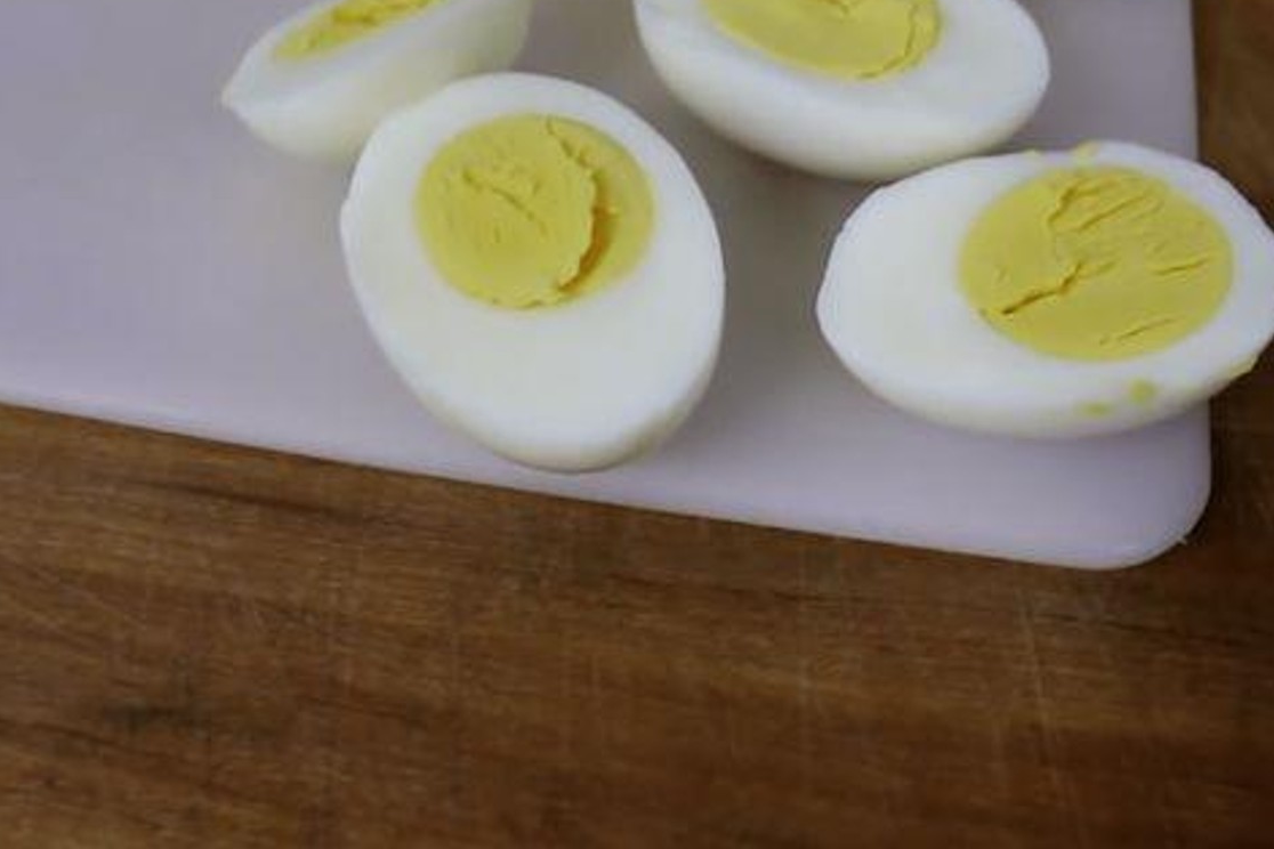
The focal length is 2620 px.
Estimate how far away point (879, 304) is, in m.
0.306
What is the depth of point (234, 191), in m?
0.337
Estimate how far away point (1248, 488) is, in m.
0.311
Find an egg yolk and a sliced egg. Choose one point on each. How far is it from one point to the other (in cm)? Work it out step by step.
Egg yolk: pixel (1096, 263), depth ≈ 30.6 cm
Sliced egg: pixel (839, 41), depth ≈ 33.1 cm
Difference in the image plane ≈ 3.8 cm
Depth difference = 33.1 - 30.6 = 2.5 cm
Total distance = √(difference in the image plane² + depth difference²) = √(3.8² + 2.5²) = 4.5 cm
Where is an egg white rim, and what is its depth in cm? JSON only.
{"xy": [906, 97], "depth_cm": 32.4}
